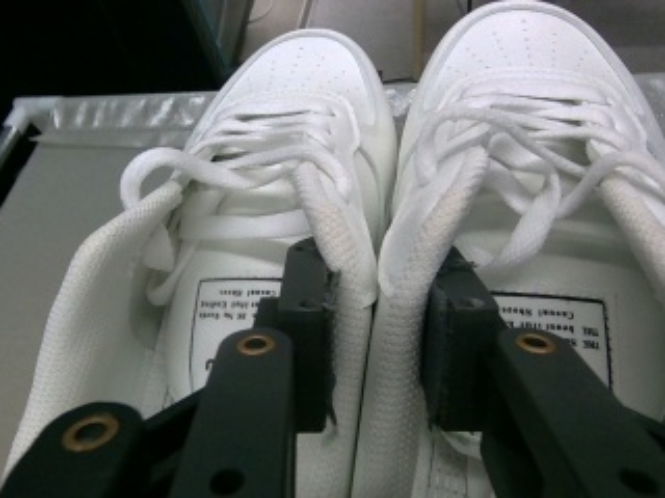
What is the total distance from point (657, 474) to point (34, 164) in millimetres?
346

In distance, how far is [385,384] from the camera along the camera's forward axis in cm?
9.2

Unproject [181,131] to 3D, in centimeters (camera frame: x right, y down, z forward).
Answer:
(-9.6, -7.5, 28.6)

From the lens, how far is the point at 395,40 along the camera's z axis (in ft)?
5.31

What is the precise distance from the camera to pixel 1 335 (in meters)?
0.23

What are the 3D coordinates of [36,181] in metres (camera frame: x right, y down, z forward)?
(-0.189, -0.043, 0.286)

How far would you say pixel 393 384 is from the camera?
3.63 inches

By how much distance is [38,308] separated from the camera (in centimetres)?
23.9

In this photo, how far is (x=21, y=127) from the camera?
0.31 metres

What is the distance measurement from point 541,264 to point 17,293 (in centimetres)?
26.1

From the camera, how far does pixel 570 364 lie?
6.7 centimetres

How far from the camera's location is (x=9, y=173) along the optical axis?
30.0cm

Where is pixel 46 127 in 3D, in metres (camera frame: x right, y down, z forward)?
(-0.196, -0.083, 0.307)

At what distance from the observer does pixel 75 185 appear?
280mm

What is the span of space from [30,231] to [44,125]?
0.09 metres
